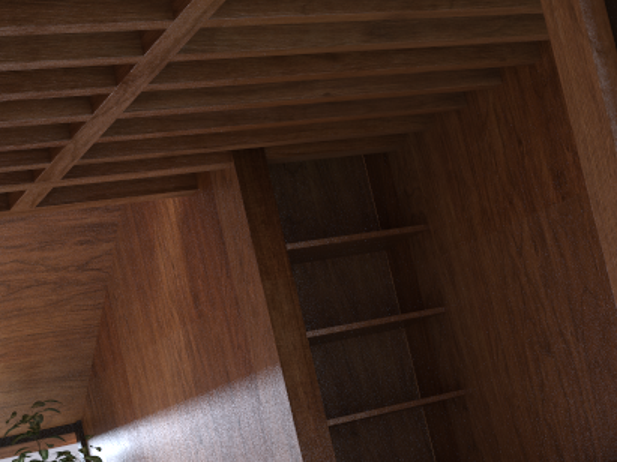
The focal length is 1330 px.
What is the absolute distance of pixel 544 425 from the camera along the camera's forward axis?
5.32 meters

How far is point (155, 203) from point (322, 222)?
0.85 m

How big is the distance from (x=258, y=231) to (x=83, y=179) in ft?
2.39

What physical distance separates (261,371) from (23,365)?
7.64ft

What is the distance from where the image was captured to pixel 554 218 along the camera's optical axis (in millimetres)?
5092

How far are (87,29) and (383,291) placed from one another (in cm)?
280

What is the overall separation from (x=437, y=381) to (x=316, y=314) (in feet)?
2.08

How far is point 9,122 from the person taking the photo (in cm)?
445

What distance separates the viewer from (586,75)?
7.34 ft

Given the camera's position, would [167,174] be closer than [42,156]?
No

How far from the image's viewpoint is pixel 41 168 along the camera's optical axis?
5.18m

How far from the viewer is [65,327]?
7.47 meters

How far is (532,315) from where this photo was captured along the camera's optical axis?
17.4 feet

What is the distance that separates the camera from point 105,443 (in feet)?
25.5

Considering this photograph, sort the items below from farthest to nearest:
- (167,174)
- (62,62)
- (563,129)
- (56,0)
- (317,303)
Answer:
(317,303) → (167,174) → (563,129) → (62,62) → (56,0)

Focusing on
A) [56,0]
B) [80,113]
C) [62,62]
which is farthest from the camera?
[80,113]

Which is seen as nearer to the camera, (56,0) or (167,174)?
(56,0)

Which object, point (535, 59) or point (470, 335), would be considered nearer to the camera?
point (535, 59)

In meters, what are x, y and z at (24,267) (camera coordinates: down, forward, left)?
(0.19, 7.00, 1.42)

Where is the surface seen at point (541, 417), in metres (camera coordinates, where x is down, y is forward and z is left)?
(0.76, 5.33, -0.94)

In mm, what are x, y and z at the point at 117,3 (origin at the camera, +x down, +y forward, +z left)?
(-613, 3767, 508)

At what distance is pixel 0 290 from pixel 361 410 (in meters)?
2.11

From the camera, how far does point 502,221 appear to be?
541 centimetres
